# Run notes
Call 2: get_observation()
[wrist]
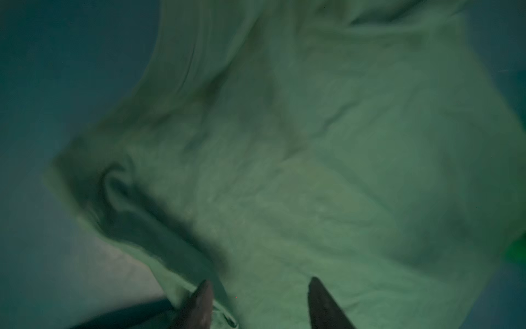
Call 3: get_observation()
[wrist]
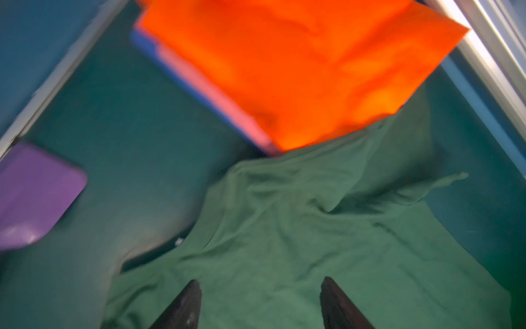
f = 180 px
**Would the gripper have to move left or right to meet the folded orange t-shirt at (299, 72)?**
Right

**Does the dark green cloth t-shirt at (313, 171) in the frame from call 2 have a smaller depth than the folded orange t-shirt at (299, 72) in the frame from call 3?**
Nope

